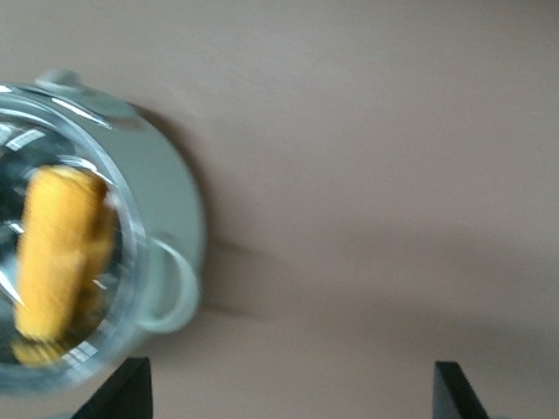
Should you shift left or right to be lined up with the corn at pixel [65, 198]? left
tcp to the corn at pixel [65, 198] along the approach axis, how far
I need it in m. 0.238 m
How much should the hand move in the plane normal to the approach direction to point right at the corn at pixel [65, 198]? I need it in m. left 0.204 m, up 0.032 m
